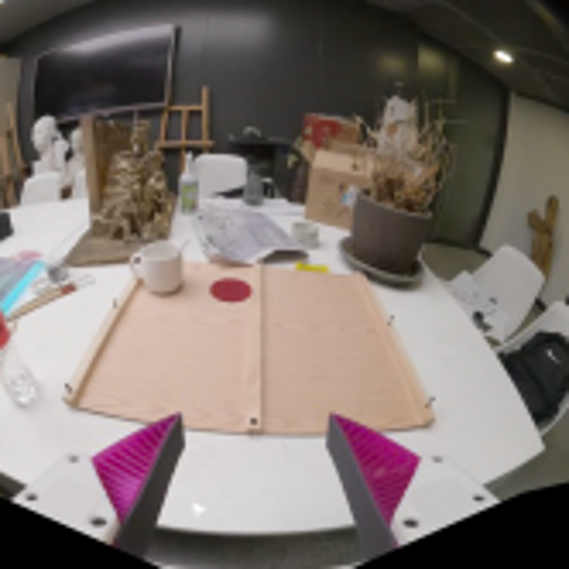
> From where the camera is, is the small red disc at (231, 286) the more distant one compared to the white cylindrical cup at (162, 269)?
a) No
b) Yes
b
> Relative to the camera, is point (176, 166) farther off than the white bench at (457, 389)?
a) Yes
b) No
a
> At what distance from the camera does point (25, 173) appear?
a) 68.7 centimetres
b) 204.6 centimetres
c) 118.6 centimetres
b
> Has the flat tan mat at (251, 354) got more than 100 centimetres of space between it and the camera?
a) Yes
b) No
b
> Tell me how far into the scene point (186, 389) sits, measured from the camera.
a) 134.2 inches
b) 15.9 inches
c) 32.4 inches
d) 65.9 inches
b
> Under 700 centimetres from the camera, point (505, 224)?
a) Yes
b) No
a
